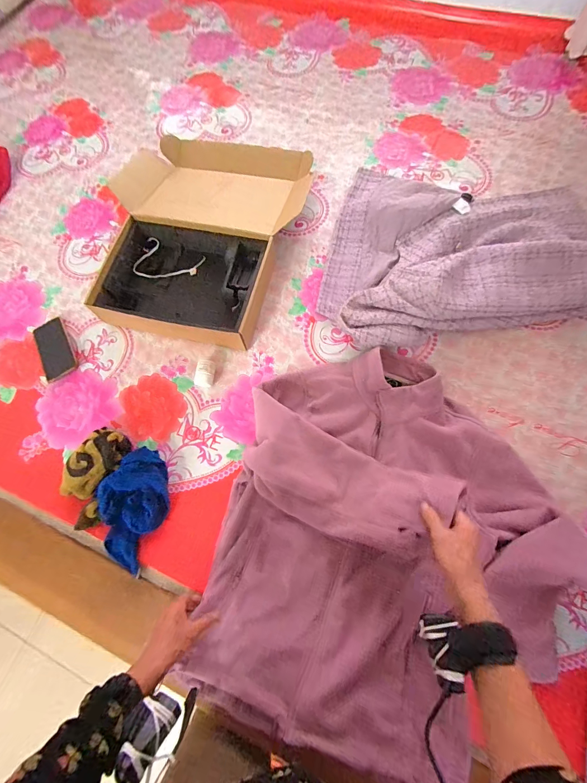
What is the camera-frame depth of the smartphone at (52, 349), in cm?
77.4
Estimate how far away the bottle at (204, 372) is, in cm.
73.3
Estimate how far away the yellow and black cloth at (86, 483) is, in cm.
66.4
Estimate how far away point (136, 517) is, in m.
0.61
